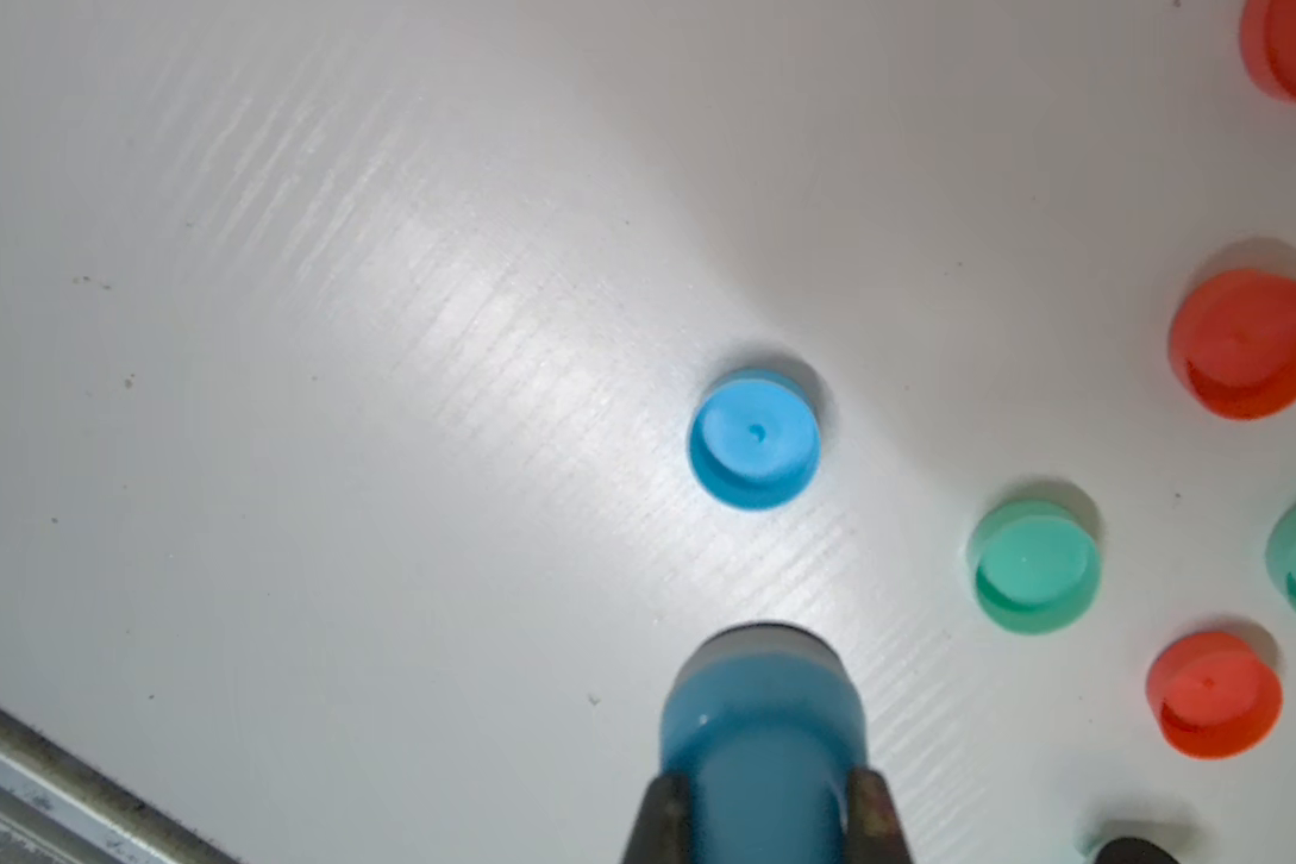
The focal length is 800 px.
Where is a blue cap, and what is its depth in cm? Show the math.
Location: (757, 442)
Edge pixels: (755, 370), (755, 508)
Size in pixels = 508 - 370 = 138 px
Physical size ≈ 2.7 cm
Distance from the camera = focal length * physical size / size in pixels = 800 * 2.7 / 138 = 15.7 cm
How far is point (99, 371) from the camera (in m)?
0.16
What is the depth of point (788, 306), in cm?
15.4
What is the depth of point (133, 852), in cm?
19.9
